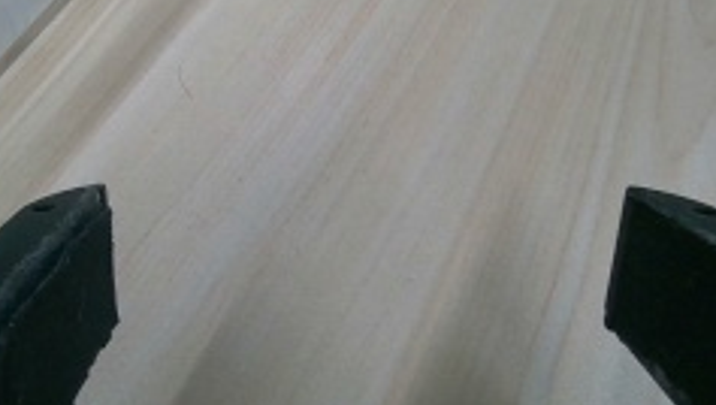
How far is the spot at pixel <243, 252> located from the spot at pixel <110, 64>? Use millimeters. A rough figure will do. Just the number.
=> 61
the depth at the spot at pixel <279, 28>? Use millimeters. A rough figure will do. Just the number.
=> 166
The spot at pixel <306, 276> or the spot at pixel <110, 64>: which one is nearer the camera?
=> spot at pixel <306, 276>
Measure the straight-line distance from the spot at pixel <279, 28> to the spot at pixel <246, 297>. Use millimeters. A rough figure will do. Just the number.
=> 72
